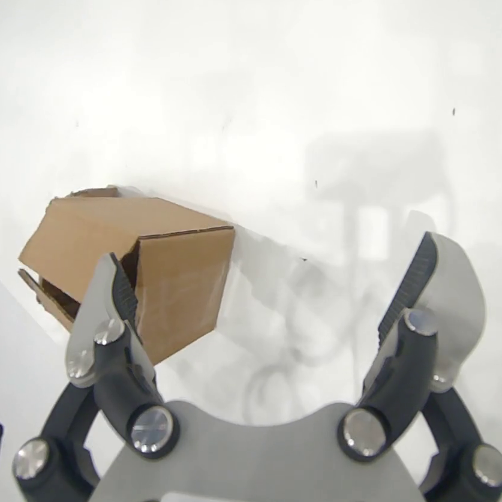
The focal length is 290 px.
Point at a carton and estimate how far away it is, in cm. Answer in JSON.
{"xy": [162, 276], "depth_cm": 15.1}
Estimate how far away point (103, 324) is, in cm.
8.2
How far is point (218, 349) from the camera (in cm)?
21.5
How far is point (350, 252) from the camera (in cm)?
16.8
